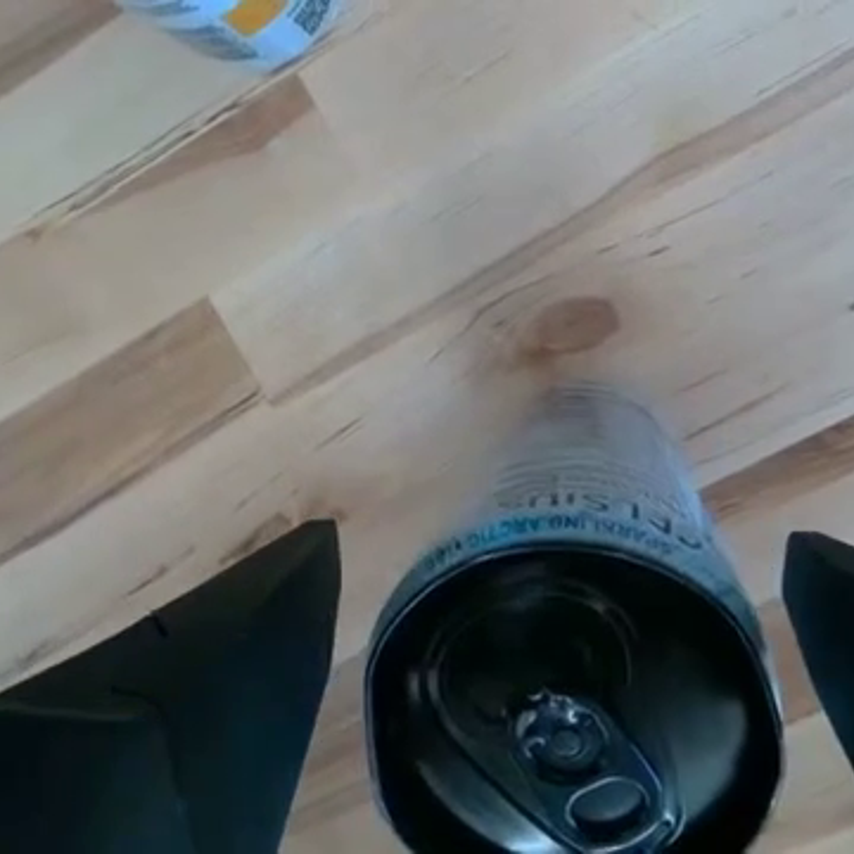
Operator: Alignment check: must the canned beverage seen at (259, 43) move left or right in the picture to be in line with the fixed gripper?
Robot: right
Operator: Is the canned beverage seen at (259, 43) at a smaller or larger distance from the camera than the tall can seen at (575, 719)? Say closer or farther.
Robot: farther
Operator: Is the canned beverage seen at (259, 43) located up or down from the tall can seen at (575, 719), as seen in the picture?
Robot: up
Operator: Relative to the tall can seen at (575, 719), tell me if the canned beverage seen at (259, 43) is right or left in the image.
Robot: left
